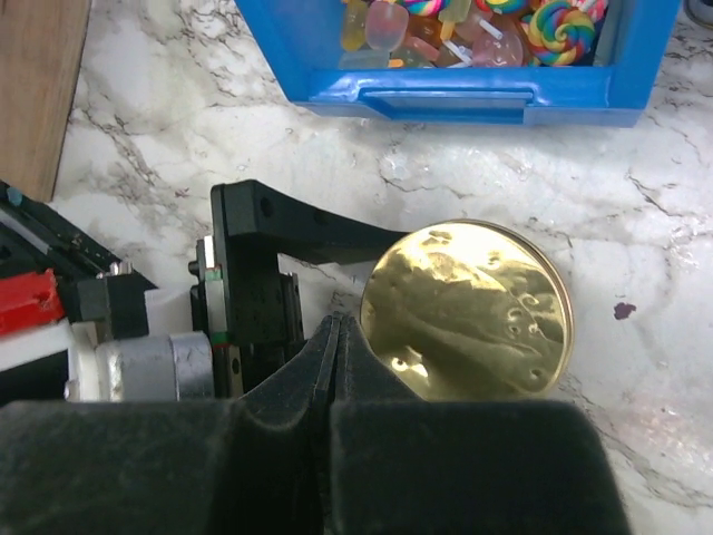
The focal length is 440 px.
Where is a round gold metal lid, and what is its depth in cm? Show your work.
Location: (466, 309)
Opposite edges: (361, 312), (570, 308)
Apparent size = √((570 − 361)² + (312 − 308)²) = 209 px
True size ≈ 8.2 cm
Distance from the camera = focal length × true size ÷ apparent size = 440 × 8.2 ÷ 209 = 17.3 cm
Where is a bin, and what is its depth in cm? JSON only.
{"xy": [295, 33], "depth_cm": 18.9}
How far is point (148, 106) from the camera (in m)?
0.33
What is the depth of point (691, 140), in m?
0.19
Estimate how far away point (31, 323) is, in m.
0.10
